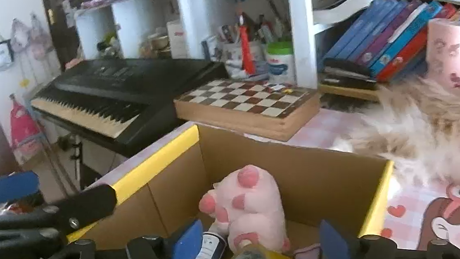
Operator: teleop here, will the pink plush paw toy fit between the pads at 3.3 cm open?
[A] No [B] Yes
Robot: [A]
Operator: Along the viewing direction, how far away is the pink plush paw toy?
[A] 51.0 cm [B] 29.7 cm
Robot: [B]
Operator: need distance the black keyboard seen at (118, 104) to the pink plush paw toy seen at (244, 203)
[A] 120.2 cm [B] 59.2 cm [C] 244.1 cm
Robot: [B]
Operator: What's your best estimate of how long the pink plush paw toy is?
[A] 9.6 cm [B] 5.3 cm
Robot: [A]
